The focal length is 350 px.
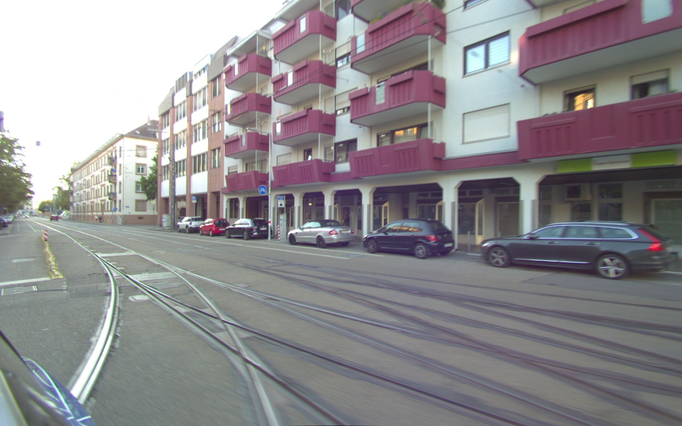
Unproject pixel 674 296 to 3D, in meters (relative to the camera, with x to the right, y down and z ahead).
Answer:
(6.54, 1.59, 6.83)

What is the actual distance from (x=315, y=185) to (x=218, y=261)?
11.0 m

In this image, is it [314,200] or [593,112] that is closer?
[593,112]

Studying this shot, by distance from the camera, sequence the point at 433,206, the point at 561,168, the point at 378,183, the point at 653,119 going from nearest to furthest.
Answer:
the point at 653,119, the point at 561,168, the point at 378,183, the point at 433,206

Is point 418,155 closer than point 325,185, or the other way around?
point 418,155

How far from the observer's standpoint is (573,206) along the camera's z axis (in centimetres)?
1534

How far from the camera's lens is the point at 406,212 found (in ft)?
75.0

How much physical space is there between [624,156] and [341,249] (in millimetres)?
11189

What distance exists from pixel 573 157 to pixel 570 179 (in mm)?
3111

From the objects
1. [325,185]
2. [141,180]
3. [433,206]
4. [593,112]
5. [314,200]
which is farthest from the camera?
[141,180]

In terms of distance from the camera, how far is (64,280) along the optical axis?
8594mm

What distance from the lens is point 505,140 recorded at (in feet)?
44.6

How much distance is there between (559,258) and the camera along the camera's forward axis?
999 centimetres

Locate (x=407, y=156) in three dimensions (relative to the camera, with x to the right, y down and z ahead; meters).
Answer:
(3.14, -2.35, 15.40)

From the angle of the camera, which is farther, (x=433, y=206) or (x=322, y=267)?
(x=433, y=206)

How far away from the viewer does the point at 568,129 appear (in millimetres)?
10856

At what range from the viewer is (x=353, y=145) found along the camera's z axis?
78.8 ft

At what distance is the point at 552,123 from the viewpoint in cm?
1115

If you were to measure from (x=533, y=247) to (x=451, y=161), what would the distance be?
5289 mm

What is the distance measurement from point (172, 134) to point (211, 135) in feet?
39.8

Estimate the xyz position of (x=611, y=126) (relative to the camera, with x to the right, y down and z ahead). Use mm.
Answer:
(7877, -2361, 10124)

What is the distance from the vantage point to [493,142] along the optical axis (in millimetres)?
13937

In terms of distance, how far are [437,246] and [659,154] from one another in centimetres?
693
